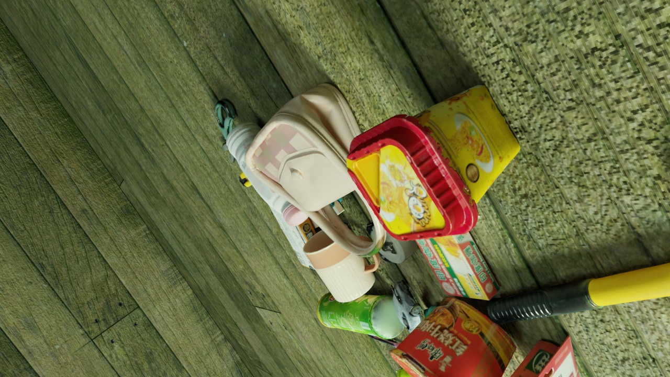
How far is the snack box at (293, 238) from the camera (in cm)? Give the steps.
Endpoints: (274, 209), (307, 267)
Actual size ≈ 12.0 cm
Size in pixels = √((307 − 274)² + (267 − 209)²) = 67 px
Focal length ≈ 480 px
Distance = focal length × actual size / size in pixels = 480 × 12.0 / 67 = 86.0 cm
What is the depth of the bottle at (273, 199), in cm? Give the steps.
Endpoints: (237, 125), (292, 226)
Actual size ≈ 18.7 cm
Size in pixels = √((292 − 237)² + (226 − 125)²) = 115 px
Distance = focal length × actual size / size in pixels = 480 × 18.7 / 115 = 78.1 cm
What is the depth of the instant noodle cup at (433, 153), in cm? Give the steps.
Endpoints: (370, 208), (512, 131)
Actual size ≈ 14.9 cm
Size in pixels = √((512 − 370)² + (208 − 131)²) = 162 px
Distance = focal length × actual size / size in pixels = 480 × 14.9 / 162 = 44.1 cm
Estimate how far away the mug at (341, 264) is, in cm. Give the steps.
Endpoints: (303, 250), (375, 281)
Actual size ≈ 12.8 cm
Size in pixels = √((375 − 303)² + (281 − 250)²) = 78 px
Distance = focal length × actual size / size in pixels = 480 × 12.8 / 78 = 78.8 cm
